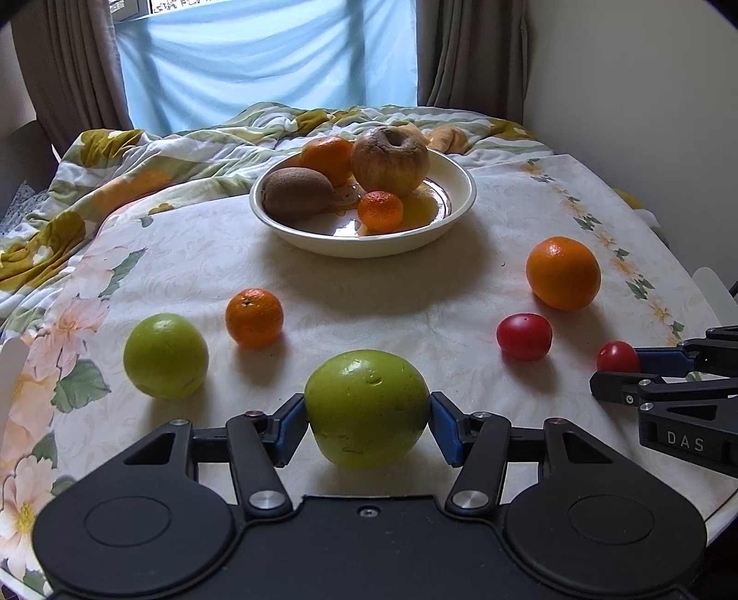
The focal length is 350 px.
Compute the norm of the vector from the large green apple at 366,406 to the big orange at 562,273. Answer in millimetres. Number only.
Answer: 163
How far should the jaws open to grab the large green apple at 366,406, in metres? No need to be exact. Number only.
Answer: 0.05
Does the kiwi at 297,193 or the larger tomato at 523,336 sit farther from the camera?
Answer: kiwi
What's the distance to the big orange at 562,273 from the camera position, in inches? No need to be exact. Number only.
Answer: 8
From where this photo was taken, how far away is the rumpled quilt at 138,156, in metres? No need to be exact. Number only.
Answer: 0.70
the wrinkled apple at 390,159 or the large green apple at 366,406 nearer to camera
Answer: large green apple
